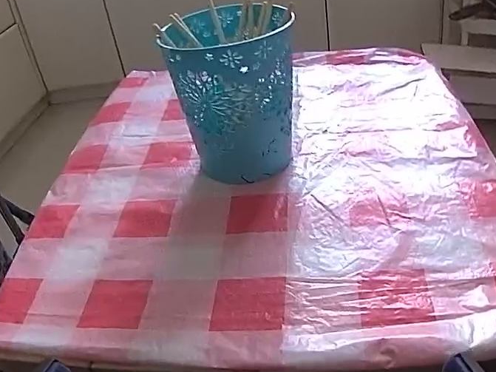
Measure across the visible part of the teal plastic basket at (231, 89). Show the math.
Real size ~ 11.0 cm
Edges: (177, 93), (293, 94)
Size in pixels = sqrt((293 - 177)**2 + (94 - 93)**2) = 116 px
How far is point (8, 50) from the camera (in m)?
1.379
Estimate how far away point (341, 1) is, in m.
1.256
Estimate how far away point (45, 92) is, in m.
1.632
